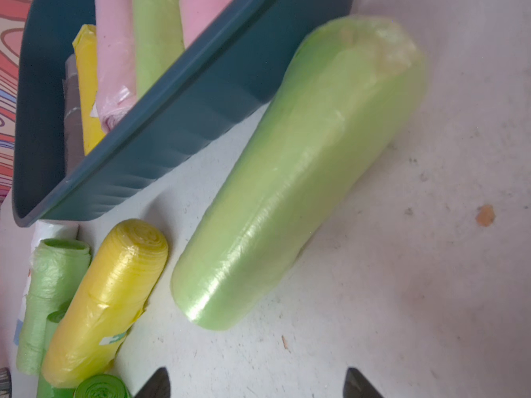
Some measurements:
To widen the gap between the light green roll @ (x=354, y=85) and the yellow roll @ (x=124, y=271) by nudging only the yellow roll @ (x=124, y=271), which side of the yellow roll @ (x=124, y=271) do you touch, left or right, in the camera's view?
Right.
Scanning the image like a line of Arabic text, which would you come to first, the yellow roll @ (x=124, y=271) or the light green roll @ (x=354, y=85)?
The light green roll.
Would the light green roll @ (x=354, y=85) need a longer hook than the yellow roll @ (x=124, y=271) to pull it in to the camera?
No.
